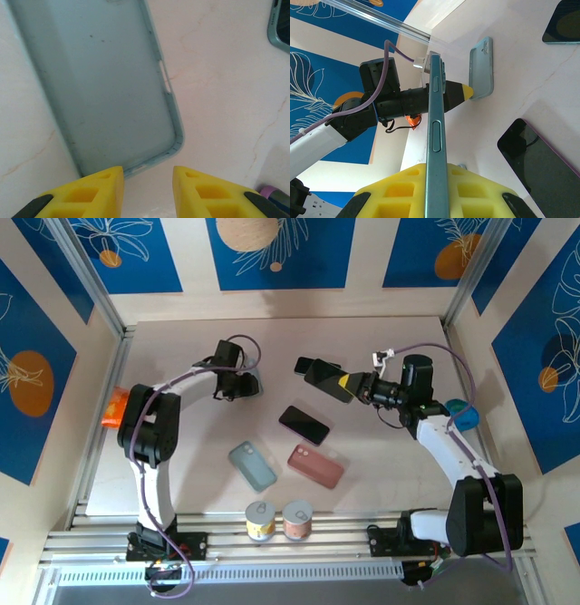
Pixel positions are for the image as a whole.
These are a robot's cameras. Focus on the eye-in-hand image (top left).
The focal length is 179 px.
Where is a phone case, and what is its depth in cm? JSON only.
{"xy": [100, 77], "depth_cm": 11.1}
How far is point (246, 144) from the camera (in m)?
0.16
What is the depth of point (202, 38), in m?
0.14
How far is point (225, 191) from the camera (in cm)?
6.6
